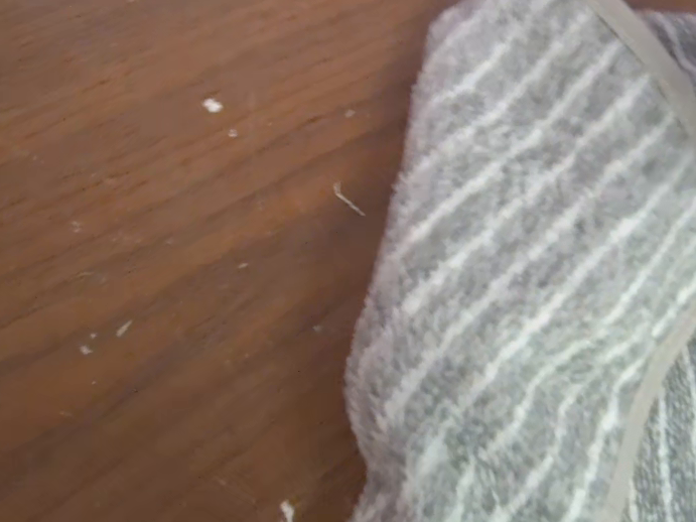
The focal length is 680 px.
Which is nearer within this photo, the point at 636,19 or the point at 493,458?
the point at 493,458

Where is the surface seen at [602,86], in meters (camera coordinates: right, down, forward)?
(0.082, -0.052, 0.203)

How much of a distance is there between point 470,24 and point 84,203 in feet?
0.431

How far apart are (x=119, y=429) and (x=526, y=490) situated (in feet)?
0.366

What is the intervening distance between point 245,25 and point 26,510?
153 mm

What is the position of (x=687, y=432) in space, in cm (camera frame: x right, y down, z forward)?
(11.1, 5.2, 20.9)

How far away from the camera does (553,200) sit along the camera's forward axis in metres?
0.192

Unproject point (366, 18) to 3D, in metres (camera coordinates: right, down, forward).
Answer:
(0.008, -0.086, 0.252)

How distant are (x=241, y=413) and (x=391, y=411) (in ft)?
0.169

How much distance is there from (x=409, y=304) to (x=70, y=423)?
97mm

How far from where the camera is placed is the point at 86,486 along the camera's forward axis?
0.642 feet

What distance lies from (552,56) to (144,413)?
0.517ft

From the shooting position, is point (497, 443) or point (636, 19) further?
point (636, 19)

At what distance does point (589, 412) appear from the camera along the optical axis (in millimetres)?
174

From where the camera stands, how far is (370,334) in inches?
7.33

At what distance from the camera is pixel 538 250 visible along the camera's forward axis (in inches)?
7.34

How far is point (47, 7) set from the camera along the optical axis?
234 mm

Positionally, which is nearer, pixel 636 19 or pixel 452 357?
pixel 452 357

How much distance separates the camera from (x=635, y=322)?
0.186 m

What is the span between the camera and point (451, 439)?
0.556ft

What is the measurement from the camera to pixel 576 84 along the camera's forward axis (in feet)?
0.668

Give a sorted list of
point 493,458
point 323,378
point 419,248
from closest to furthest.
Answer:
point 493,458
point 419,248
point 323,378

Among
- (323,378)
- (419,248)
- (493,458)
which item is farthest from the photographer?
(323,378)
